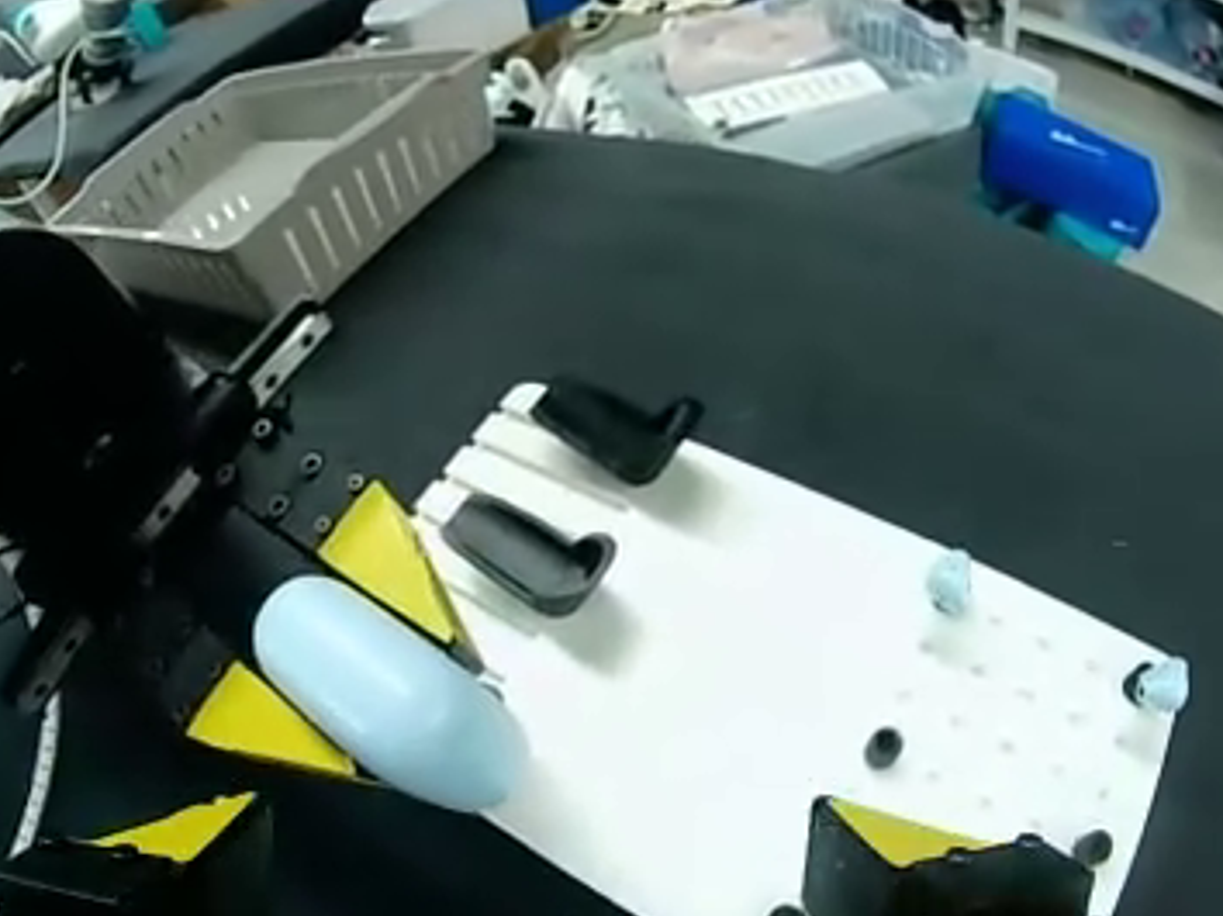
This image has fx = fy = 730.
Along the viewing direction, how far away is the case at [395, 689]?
Around 11 cm.
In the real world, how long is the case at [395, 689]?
Around 5 cm.
